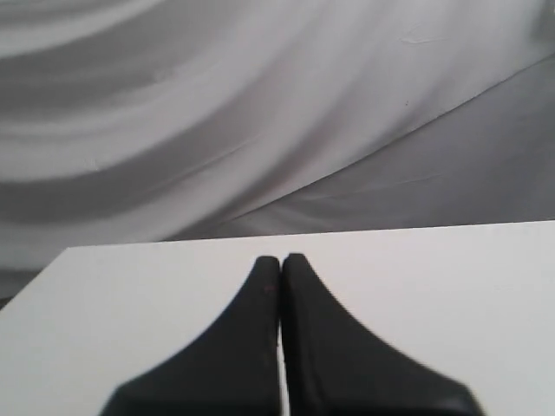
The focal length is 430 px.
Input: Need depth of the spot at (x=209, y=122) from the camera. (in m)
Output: The depth is 1.103 metres.
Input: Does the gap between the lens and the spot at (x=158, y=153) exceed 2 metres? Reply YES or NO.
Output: NO
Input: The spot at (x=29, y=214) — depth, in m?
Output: Its depth is about 1.199 metres.
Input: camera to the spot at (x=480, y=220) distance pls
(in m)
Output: 1.269 metres, roughly.
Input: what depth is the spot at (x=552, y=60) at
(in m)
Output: Depth: 1.070 metres.
